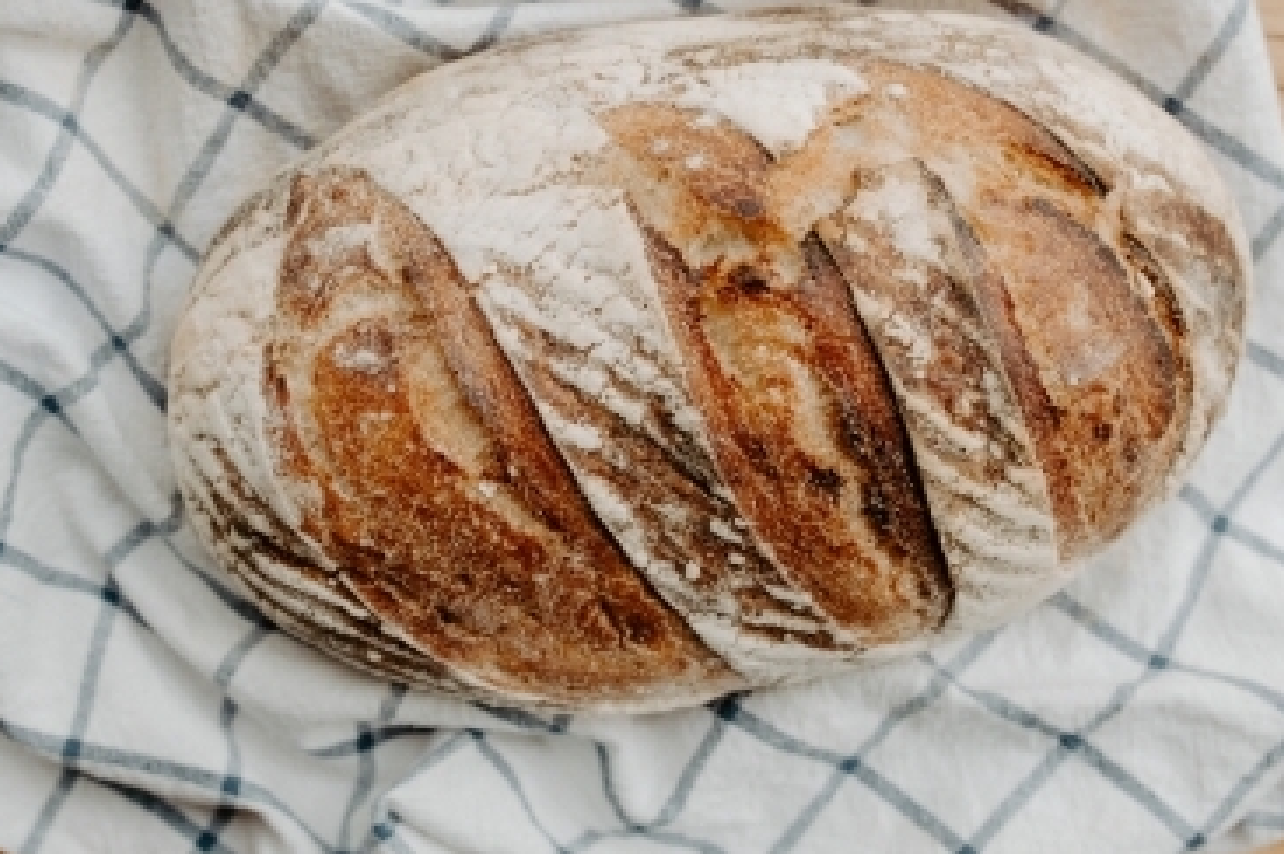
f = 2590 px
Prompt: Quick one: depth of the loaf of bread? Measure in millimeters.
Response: roughly 601 mm

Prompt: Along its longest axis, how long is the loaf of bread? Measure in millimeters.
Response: roughly 255 mm

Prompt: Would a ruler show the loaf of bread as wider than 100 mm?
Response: yes

